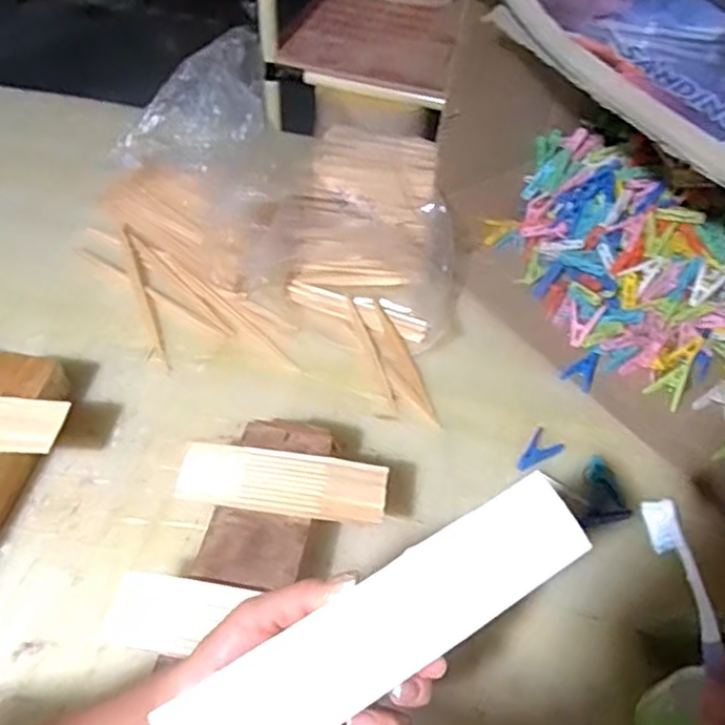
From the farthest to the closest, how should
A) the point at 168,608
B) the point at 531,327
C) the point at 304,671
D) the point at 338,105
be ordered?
the point at 338,105 → the point at 531,327 → the point at 168,608 → the point at 304,671

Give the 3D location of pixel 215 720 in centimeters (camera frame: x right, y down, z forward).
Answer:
(-7.2, 17.6, 33.1)

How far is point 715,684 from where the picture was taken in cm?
33.7

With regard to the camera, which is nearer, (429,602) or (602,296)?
(429,602)

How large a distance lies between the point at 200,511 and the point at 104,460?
0.388 feet

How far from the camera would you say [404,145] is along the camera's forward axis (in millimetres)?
860

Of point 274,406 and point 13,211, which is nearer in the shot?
point 274,406

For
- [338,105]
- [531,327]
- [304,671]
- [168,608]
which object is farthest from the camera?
[338,105]

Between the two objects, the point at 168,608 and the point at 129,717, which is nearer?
the point at 129,717

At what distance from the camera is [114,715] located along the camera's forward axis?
341 mm

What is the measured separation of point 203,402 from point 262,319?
132mm

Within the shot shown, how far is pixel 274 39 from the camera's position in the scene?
3.592ft

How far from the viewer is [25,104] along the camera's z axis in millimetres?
1016

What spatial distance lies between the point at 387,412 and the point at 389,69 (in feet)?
2.295

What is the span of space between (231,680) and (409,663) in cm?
9.0

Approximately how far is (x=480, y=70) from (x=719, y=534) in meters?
0.520

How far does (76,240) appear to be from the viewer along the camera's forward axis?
84.8cm

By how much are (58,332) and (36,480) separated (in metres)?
0.197

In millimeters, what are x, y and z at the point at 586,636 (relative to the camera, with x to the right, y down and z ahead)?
(191, 232, 572)

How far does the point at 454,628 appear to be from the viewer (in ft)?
1.149

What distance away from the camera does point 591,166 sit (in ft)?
2.795

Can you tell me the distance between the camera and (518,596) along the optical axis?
1.183 ft

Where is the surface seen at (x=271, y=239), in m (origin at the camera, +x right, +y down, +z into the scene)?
(-0.101, -0.137, 0.746)
